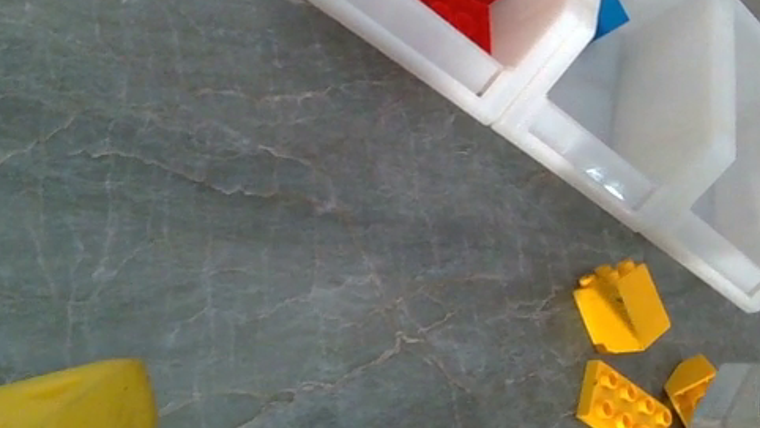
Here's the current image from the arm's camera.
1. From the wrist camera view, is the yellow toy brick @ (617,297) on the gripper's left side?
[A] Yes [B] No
[B]
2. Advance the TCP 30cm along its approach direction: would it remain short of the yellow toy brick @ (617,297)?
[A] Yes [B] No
[B]
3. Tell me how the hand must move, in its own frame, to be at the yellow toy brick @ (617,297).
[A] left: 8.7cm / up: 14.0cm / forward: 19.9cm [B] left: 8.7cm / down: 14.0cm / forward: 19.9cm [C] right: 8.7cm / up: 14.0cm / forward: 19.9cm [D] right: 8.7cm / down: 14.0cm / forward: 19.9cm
[D]
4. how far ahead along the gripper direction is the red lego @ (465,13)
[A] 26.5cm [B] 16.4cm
[A]
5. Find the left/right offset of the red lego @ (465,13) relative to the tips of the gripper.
right: 0.5cm
